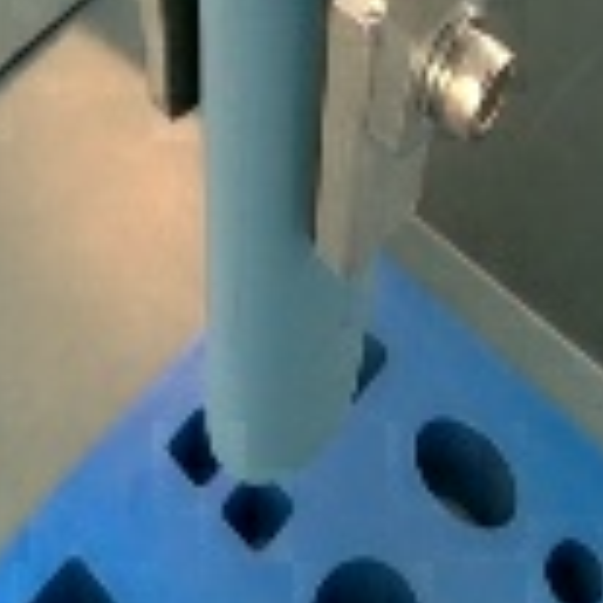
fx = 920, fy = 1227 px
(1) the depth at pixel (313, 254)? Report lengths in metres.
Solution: 0.149 m
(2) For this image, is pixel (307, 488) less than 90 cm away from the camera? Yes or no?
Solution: yes
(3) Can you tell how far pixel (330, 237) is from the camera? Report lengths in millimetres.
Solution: 135 mm
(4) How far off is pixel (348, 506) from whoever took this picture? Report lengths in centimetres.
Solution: 36.9 cm
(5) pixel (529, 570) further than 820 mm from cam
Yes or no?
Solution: no
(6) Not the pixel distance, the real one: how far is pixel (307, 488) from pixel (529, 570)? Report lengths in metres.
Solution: 0.089 m
